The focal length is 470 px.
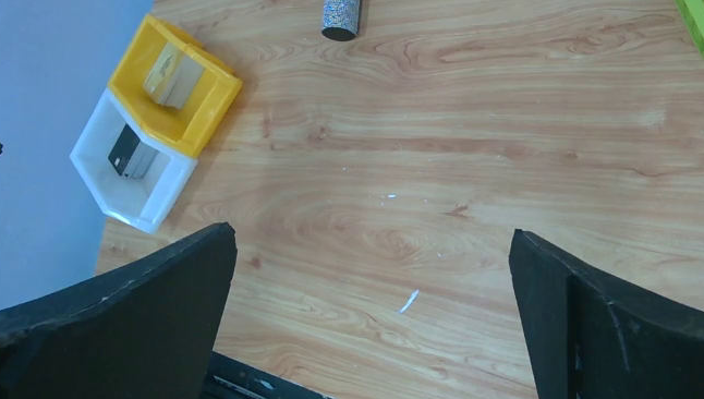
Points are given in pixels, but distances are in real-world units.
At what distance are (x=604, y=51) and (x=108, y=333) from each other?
0.415 m

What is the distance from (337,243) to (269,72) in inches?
9.86

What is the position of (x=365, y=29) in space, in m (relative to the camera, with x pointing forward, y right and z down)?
(0.527, 0.016, -0.194)

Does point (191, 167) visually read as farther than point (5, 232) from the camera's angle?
No

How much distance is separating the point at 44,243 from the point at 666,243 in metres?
0.839

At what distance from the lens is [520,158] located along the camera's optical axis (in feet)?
1.329

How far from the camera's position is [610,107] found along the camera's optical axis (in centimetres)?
36.7

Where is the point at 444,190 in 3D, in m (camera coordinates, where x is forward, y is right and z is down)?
(0.444, 0.089, -0.009)

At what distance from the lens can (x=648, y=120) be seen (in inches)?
13.77

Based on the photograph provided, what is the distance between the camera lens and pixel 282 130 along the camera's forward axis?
0.578 metres

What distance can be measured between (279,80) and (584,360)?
0.555 m

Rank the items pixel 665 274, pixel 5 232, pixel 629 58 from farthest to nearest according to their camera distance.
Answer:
pixel 5 232
pixel 629 58
pixel 665 274

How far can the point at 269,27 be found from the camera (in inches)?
24.41

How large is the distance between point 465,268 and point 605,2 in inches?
10.37

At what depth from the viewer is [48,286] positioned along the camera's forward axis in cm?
78.4

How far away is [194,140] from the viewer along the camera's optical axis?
61.1cm

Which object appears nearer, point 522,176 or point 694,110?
point 694,110

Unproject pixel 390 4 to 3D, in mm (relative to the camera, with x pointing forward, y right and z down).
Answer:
(512, 44, -218)

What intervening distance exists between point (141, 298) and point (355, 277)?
397 mm

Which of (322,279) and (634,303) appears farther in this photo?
(322,279)

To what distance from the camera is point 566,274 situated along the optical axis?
98 millimetres

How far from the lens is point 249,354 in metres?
0.557

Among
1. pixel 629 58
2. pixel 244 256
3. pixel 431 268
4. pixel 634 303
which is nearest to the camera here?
pixel 634 303
